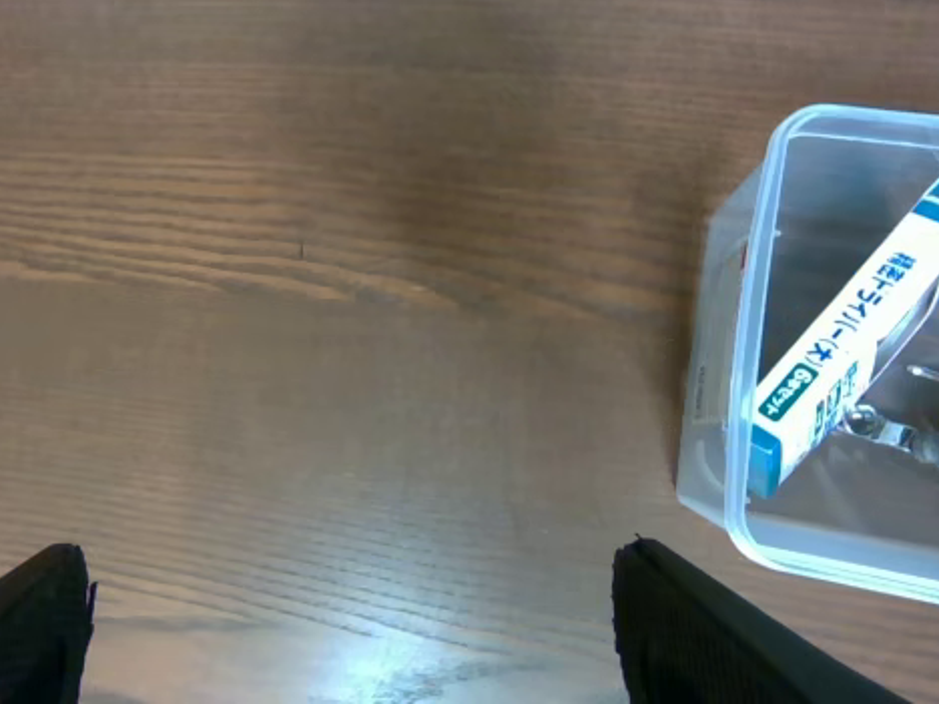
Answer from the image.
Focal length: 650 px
Prompt: How far does the container located at (x=873, y=524) sit to either side of the jaws? A rough figure will do. Write numbers in words.
Response: Twenty-five centimetres to the right

Prompt: Determine the axial distance between the fingertips and the container located at (x=873, y=524). A rough figure will do. Write numbers in words.
Response: Eighteen centimetres

